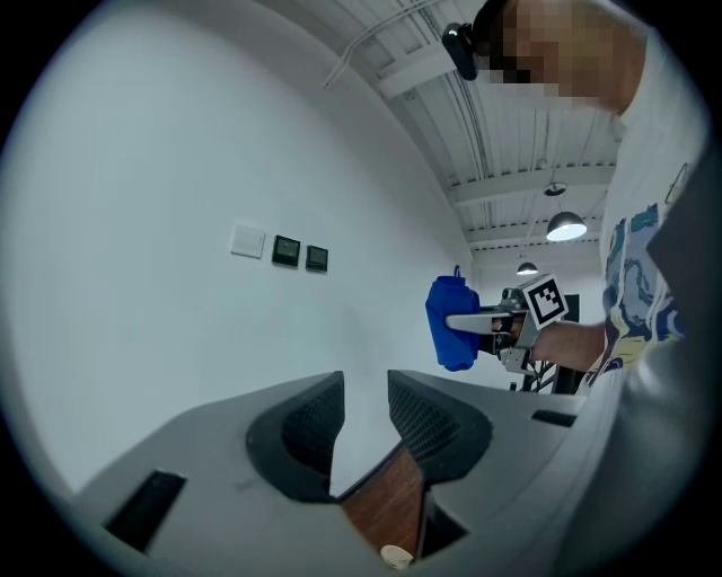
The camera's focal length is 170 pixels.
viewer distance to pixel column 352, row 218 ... 76.5 centimetres
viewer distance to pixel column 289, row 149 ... 50.9 centimetres
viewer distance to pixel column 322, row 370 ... 58.5 centimetres
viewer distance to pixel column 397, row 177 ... 117.0 centimetres
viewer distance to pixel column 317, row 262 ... 60.3 centimetres
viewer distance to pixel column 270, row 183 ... 46.8 centimetres
